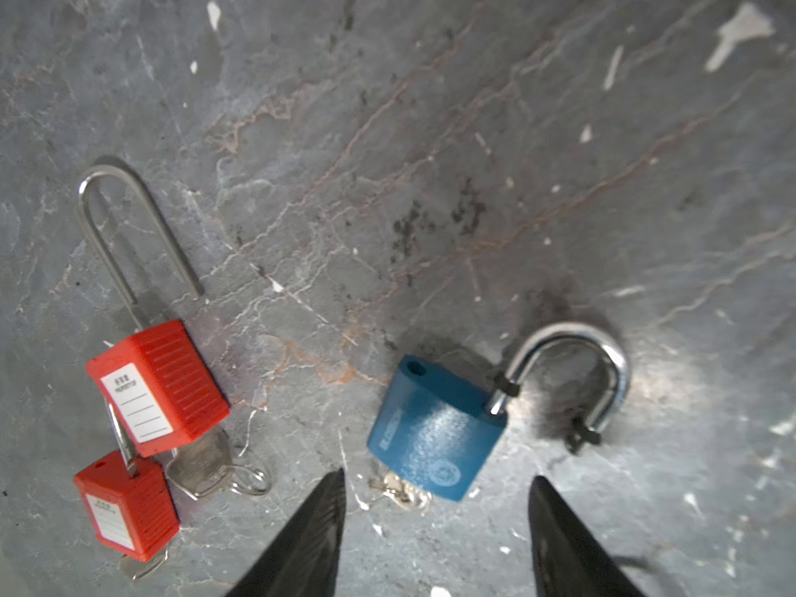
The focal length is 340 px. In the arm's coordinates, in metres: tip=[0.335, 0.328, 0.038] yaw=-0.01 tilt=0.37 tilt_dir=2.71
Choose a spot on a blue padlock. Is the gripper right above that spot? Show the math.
Blue padlock: at (438, 429)
Where the gripper would land: (444, 458)
Gap right in the picture ~ -0.002 m
Gap up in the picture ~ 0.011 m
Picture right, in the arm's axes = (cos(yaw), sin(yaw)) = (cos(-0.01), sin(-0.01)) = (1.000, -0.010)
Picture up, in the arm's axes = (-sin(yaw), cos(yaw)) = (0.010, 1.000)
Move = gap right * picture right + gap up * picture up = -0.002 * (1.000, -0.010) + 0.011 * (0.010, 1.000) = (-0.002, 0.011) m
Goal = tip + move = (0.335, 0.328) + (-0.002, 0.011) = (0.333, 0.339) m
Distance to move = sqrt((-0.002)**2 + 0.011**2) = 0.011 m
Lined up (within 0.02 m)? 0.011 < 0.02, so yes
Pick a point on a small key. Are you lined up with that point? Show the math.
Small key: at (400, 493)
Where the gripper would land: (444, 458)
Gap right in the picture ~ -0.023 m
Gap up in the picture ~ -0.034 m
Picture right, in the arm's axes = (cos(yaw), sin(yaw)) = (cos(-0.01), sin(-0.01)) = (1.000, -0.010)
Picture up, in the arm's axes = (-sin(yaw), cos(yaw)) = (0.010, 1.000)
Move = gap right * picture right + gap up * picture up = -0.023 * (1.000, -0.010) + (-0.034) * (0.010, 1.000) = (-0.023, -0.034) m
Goal = tip + move = (0.335, 0.328) + (-0.023, -0.034) = (0.312, 0.294) m
Distance to move = sqrt((-0.023)**2 + (-0.034)**2) = 0.041 m
Lined up (within 0.02 m)? 0.041 >= 0.02, so no
